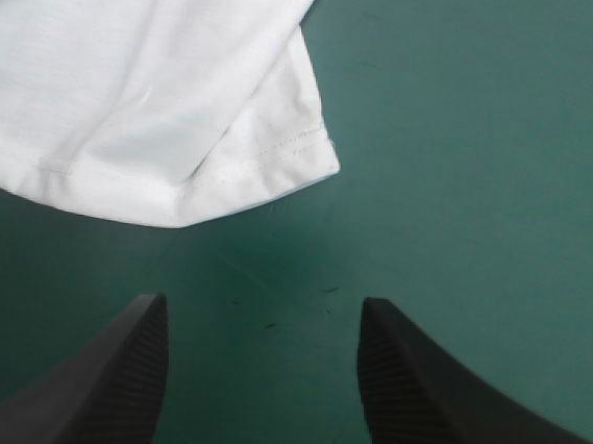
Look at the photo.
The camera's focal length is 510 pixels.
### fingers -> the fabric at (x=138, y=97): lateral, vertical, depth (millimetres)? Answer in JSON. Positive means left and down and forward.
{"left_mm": 53, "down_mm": -35, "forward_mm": 120}

